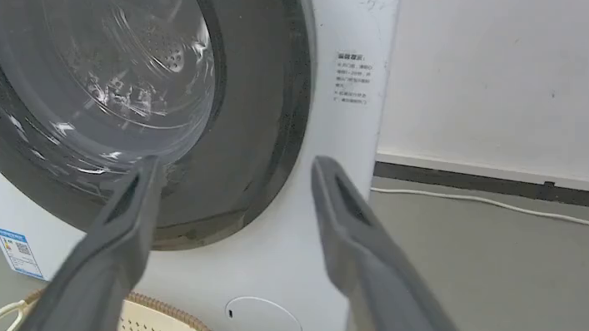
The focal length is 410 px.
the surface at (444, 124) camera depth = 0.96 meters
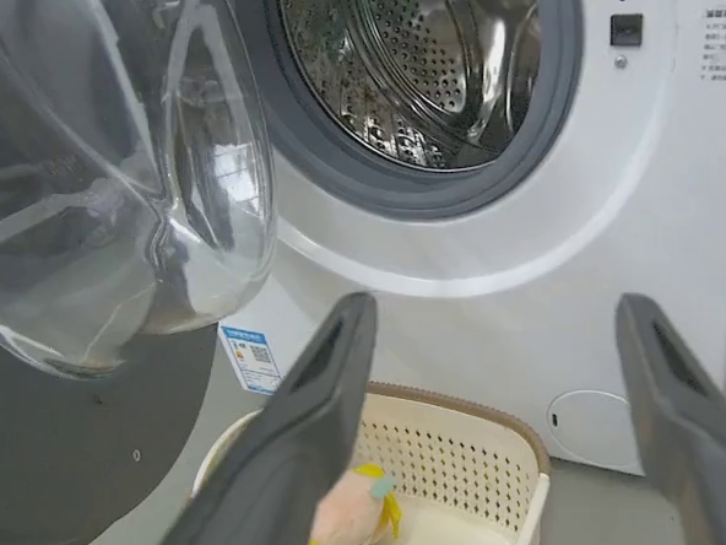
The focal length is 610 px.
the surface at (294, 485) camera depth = 0.08 meters
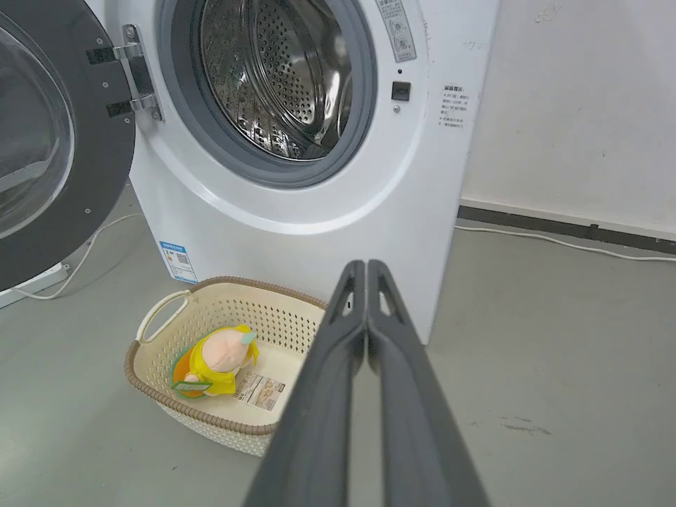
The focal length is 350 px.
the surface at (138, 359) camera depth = 0.53 meters
